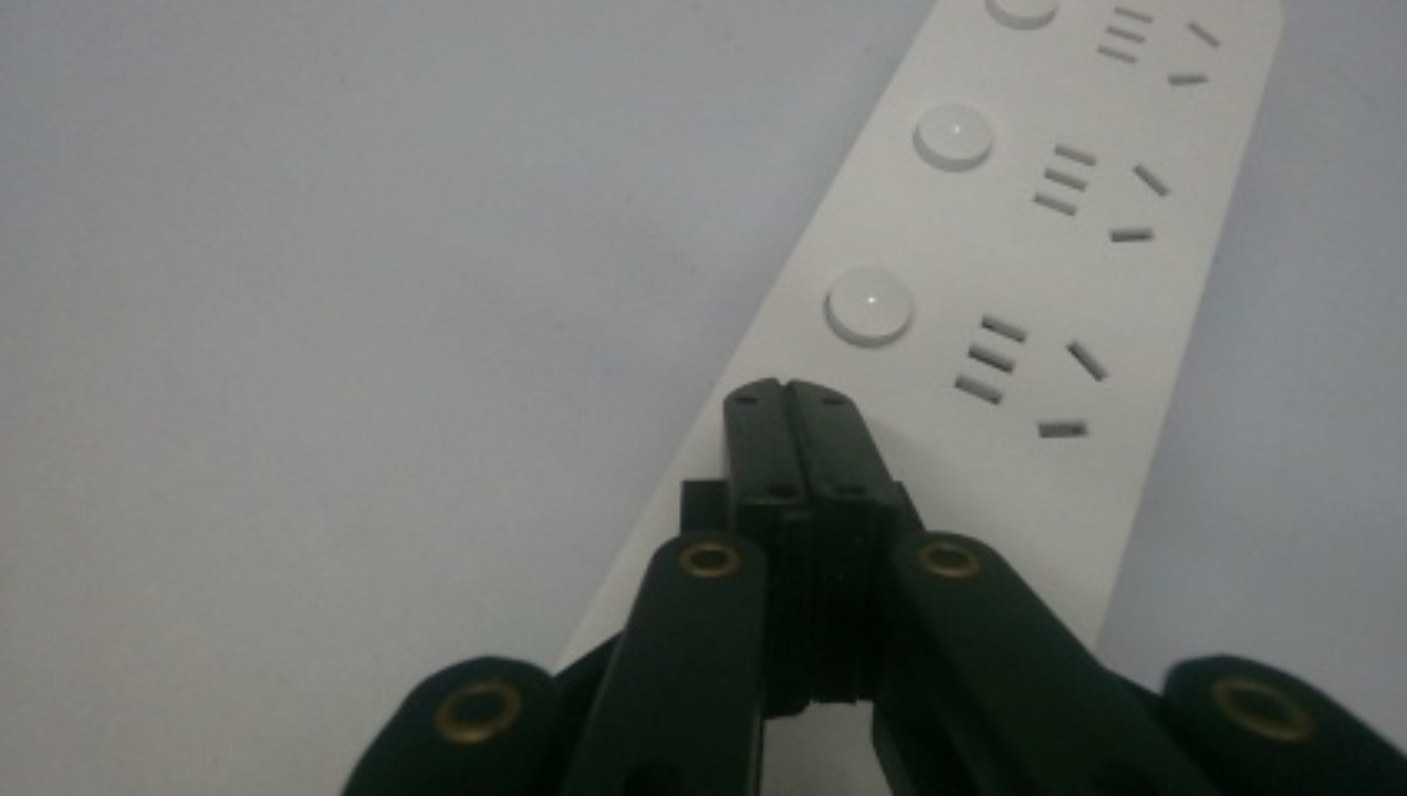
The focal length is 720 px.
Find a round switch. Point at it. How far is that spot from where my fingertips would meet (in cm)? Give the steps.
Where the fingertips would meet: pixel (759, 439), depth ≈ 11.2 cm
Round switch: pixel (867, 300), depth ≈ 13.1 cm
Ahead = object depth - fingertip depth = 13.1 - 11.2 = 1.9 cm
Right of the fingertips ≈ 2.1 cm
Down from the fingertips ≈ -2.4 cm
Total distance = √(ahead² + right² + down²) = √(1.9² + 2.1² + (-2.4)²) = 3.7 cm
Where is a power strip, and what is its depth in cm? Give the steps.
Position in the image: (983, 300)
Edge pixels: (791, 258), (1148, 455)
Span in the image = √((1148 - 791)² + (455 - 258)²) = 408 px
Physical span ≈ 7.0 cm
Depth = focal length × physical span / span in the image = 720 × 7.0 / 408 = 12.4 cm
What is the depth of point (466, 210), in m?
0.181
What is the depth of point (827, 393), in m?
0.101
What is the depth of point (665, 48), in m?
0.203
